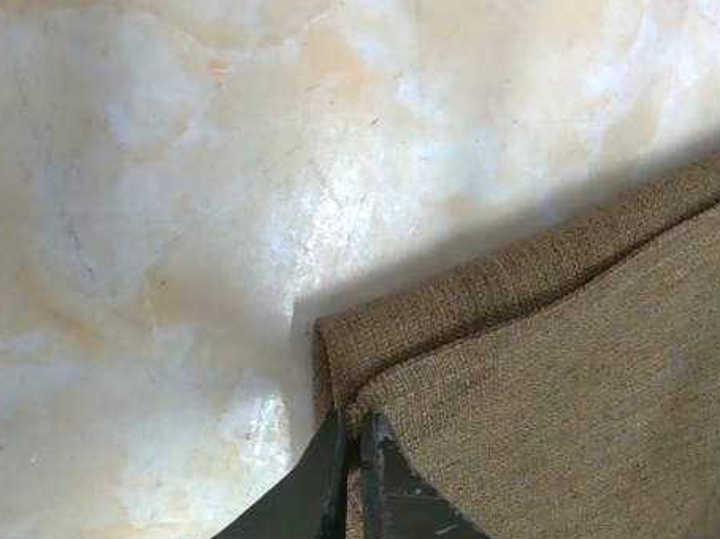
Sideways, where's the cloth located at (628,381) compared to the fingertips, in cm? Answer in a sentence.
With respect to the gripper tips, the lateral displacement of the cloth located at (628,381) is 7.7 cm right.
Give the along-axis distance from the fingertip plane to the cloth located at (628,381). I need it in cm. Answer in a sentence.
The cloth located at (628,381) lies ahead of the gripper tips, along the gripper axis, by 3.6 cm.
